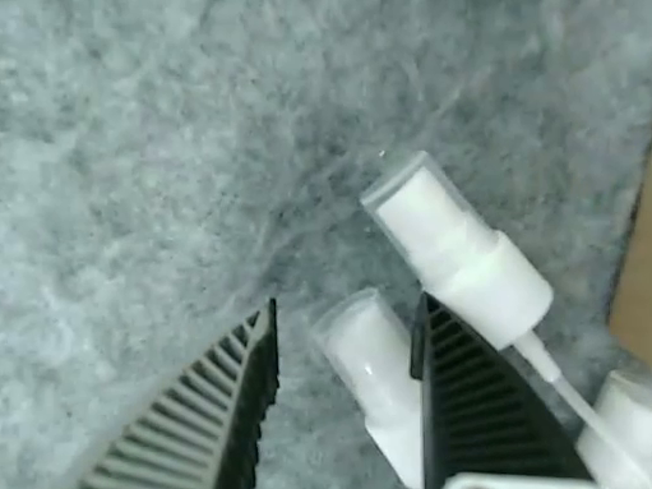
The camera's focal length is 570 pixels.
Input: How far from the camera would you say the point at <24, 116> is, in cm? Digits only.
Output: 11.7
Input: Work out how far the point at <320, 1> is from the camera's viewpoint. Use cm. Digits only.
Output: 11.2
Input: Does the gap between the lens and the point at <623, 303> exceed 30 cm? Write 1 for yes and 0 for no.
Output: 0
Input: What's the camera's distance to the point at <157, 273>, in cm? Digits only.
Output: 12.5
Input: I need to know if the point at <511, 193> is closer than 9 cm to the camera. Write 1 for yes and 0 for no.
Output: 0
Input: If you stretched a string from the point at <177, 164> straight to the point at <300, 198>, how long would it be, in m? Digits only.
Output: 0.026
